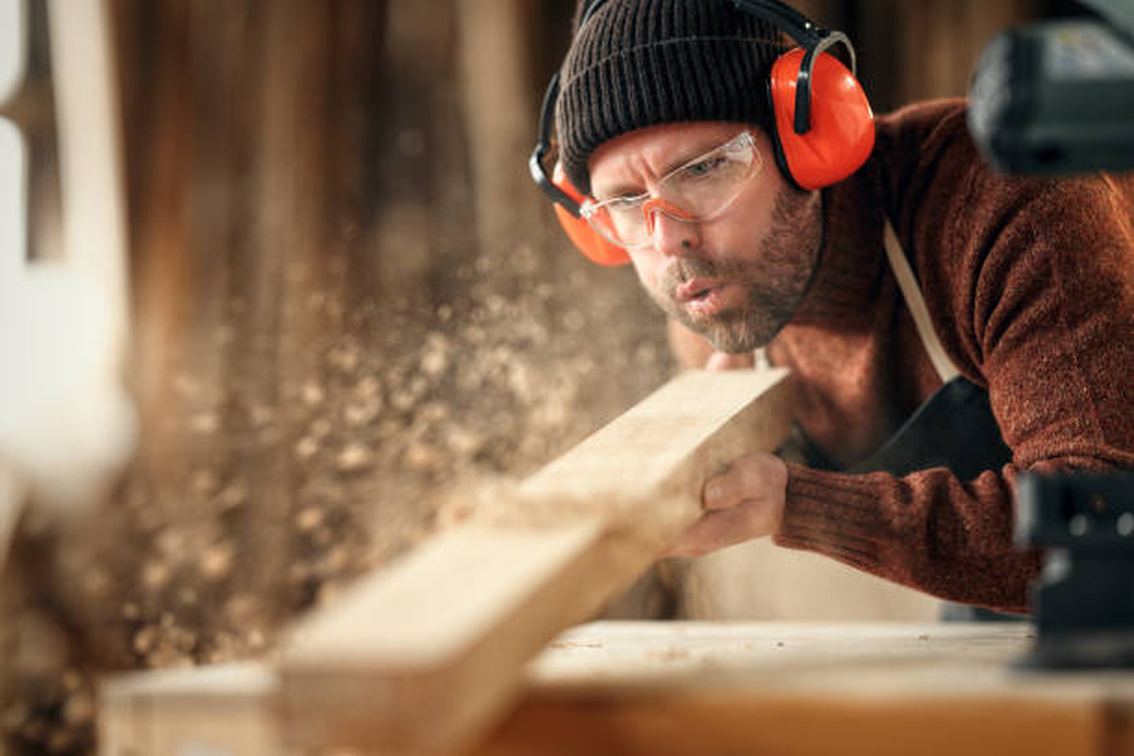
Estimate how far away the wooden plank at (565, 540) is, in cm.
155.7
